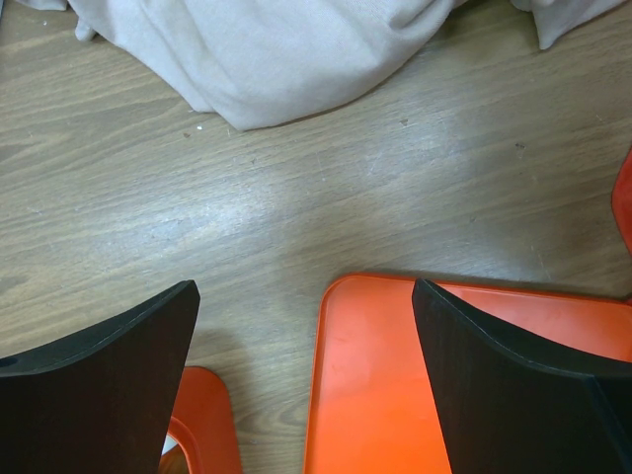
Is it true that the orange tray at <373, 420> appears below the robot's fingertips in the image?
Yes.
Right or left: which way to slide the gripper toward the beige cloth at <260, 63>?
Left.
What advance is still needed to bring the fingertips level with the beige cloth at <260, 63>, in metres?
0.110 m.
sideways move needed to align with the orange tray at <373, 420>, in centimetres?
Right by 4.0 cm.
